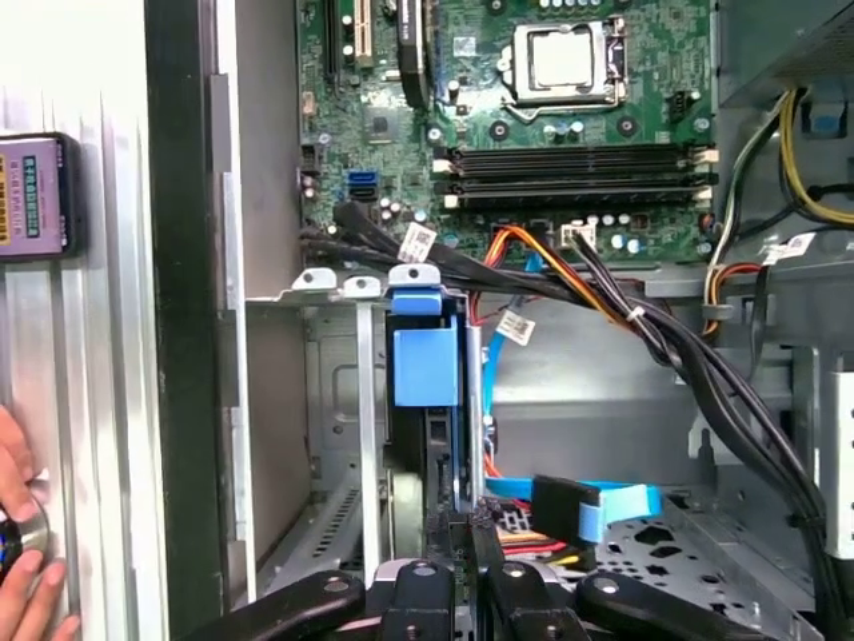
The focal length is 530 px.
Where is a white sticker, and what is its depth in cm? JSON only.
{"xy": [514, 326], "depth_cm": 27.7}
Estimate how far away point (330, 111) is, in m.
0.317
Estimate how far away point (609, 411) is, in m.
0.332
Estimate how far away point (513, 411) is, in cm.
33.5
